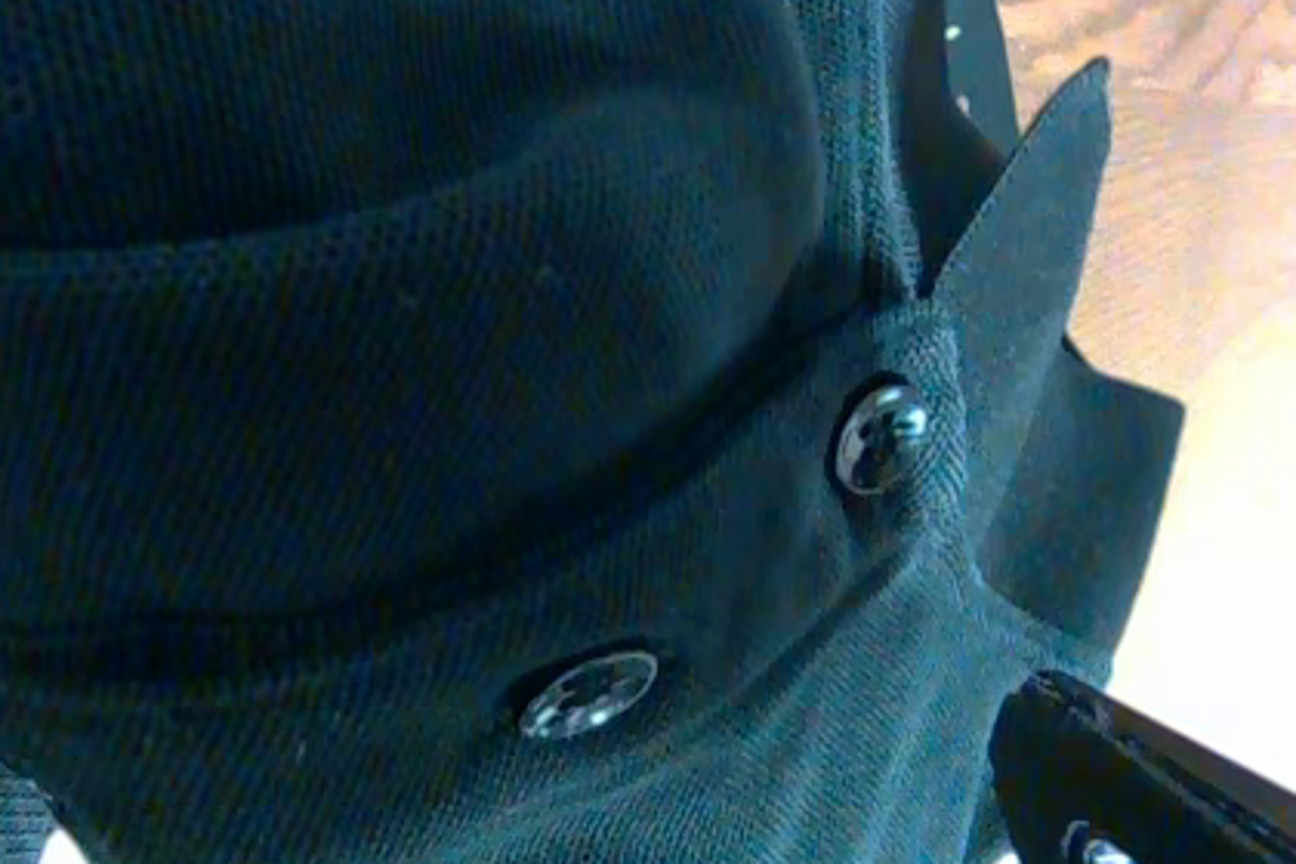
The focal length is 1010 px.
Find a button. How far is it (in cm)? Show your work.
Position in the image: (600, 686)
Opposite edges: (521, 730), (657, 662)
Apparent span = √((657 − 521)² + (730 − 662)²) = 152 px
Actual span ≈ 1.2 cm
Distance from the camera = focal length × actual span / apparent span = 1010 × 1.2 / 152 = 8.0 cm
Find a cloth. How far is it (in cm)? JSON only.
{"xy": [430, 189], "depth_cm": 6.5}
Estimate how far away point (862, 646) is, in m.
0.107
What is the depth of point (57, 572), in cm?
6.4
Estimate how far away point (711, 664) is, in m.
0.086
